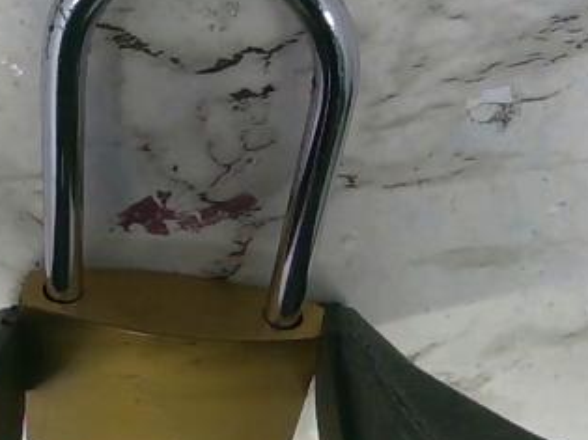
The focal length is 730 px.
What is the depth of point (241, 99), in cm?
11.7
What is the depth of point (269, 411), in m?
0.145
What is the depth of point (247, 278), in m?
0.143
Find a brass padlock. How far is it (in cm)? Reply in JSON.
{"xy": [170, 375], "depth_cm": 13.6}
